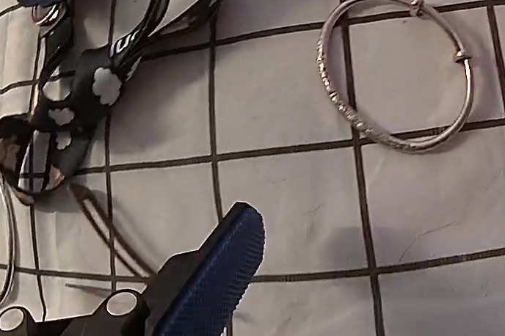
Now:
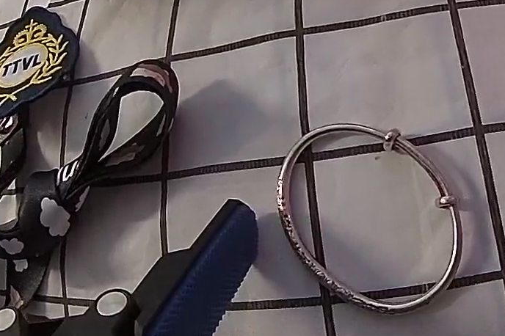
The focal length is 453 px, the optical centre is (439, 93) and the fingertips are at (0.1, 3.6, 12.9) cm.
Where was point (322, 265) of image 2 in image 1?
[353, 110]
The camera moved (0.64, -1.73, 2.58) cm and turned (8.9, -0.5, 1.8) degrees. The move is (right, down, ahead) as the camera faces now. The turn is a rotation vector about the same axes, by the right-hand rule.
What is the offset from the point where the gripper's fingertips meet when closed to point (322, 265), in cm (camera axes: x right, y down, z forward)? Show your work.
Same point in image 1: (353, 110)
Lens distortion: too large to triangulate
Depth by eye ≈ 10.8 cm
Right of the camera ≈ -3.0 cm
Down from the camera ≈ 4.5 cm
Offset = (right, down, depth) − fingertips = (-3.0, 4.5, 10.8) − (0.1, 3.6, 12.9) = (-3.1, 0.9, -2.1) cm
Would the fingertips close on that exact spot? maybe
